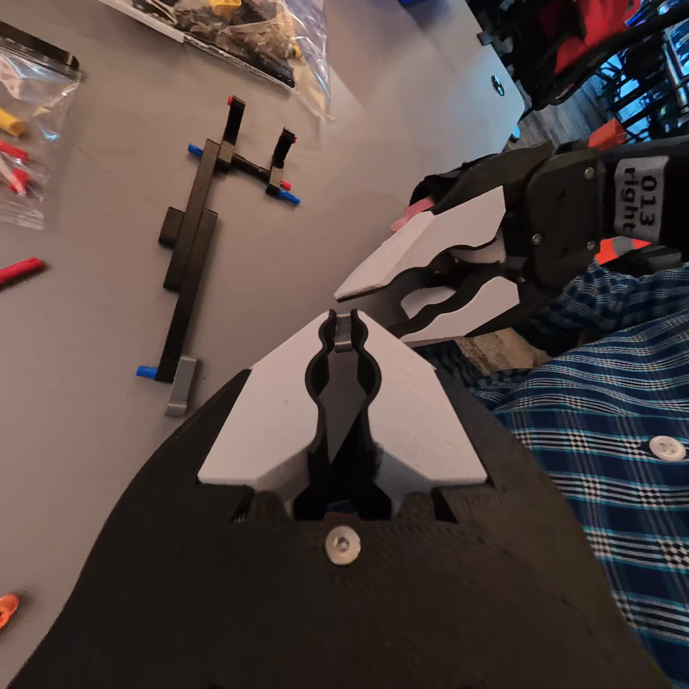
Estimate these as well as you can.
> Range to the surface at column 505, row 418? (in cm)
18.2 centimetres.
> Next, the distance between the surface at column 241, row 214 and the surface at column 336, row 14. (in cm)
26.4 centimetres.
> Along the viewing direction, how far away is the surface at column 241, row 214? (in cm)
18.8 centimetres.
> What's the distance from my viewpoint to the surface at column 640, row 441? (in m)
0.141 metres.
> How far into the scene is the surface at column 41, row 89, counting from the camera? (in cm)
14.4 centimetres.
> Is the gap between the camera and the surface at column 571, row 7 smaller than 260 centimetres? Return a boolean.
True
